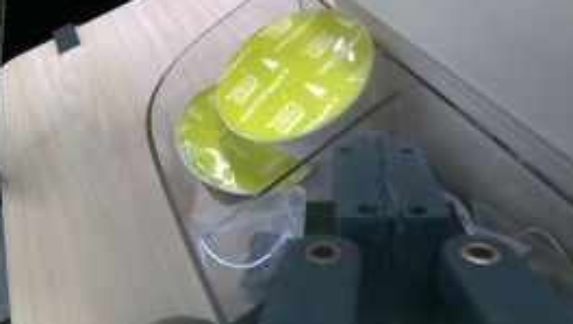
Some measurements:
<question>Tell me the distance between the camera and the point at (311, 57). (in cm) Digits only.</question>
<answer>14.6</answer>
<question>Give me the range from the camera to the point at (482, 83). (in cm) Digits only.</question>
<answer>10.3</answer>
<question>Please report the distance between the lens and the point at (274, 98). (in cm) Digits only.</question>
<answer>14.4</answer>
<question>Range to the point at (537, 296)? (in cm) Digits only.</question>
<answer>6.1</answer>
<question>Distance of the point at (463, 14) from the lens? (in cm) Digits only.</question>
<answer>9.9</answer>
<question>Please estimate how far the point at (311, 57) lies from the point at (537, 296). (in cm) Digits only.</question>
<answer>10.3</answer>
<question>Along the viewing direction, how far away is the point at (389, 209)? (in cm) Digits only.</question>
<answer>8.6</answer>
<question>Taking depth into account, what's the distance between the point at (463, 14) and the point at (109, 166)? (in cm) Digits only.</question>
<answer>27.2</answer>
